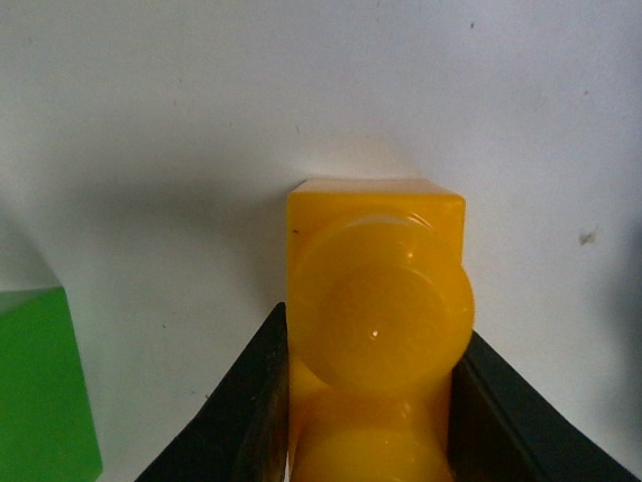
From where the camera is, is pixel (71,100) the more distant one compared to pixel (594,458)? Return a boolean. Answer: True
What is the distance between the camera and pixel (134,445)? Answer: ~0.145 metres
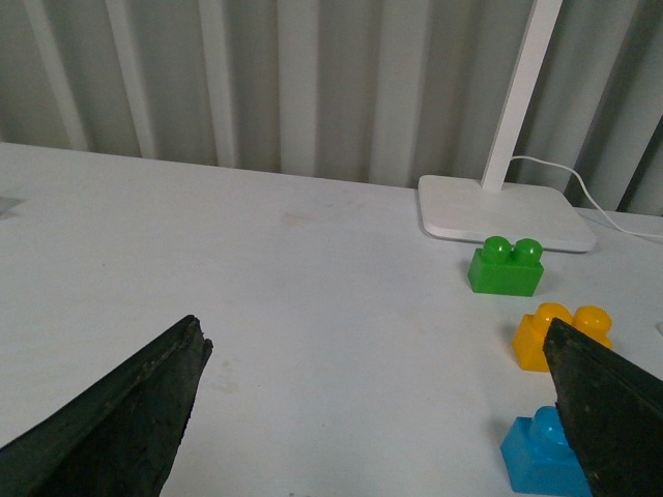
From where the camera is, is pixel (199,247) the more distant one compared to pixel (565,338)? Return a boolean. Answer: True
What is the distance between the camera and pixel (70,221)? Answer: ~0.521 metres
